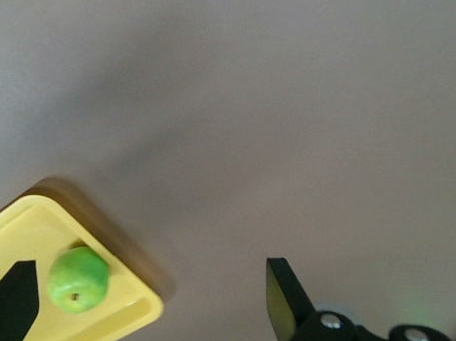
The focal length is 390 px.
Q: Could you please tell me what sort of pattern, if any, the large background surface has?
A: Plain, with no pattern
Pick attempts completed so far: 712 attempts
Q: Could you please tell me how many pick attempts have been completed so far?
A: So far, 712 pick attempts have been completed.
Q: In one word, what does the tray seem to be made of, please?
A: Plastic
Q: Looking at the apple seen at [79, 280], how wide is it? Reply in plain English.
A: About 8.2 centimetres, judging by the image.
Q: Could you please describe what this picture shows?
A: A green apple sits in a yellow tray on a plain greyish surface, with dark gripper fingers visible at the edges of the view.
